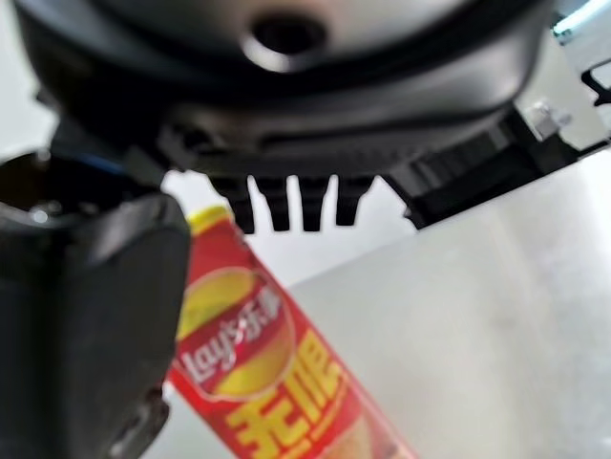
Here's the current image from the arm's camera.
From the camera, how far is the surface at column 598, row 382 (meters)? Roughly 0.16 meters.
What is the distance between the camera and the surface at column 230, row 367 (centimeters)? I'd say 11 centimeters.
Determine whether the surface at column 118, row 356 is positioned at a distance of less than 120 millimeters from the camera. Yes.
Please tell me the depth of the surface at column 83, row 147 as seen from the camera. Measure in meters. About 0.06 meters from the camera.
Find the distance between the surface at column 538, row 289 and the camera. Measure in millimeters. Maybe 242 millimeters.
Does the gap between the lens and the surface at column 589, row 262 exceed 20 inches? No.
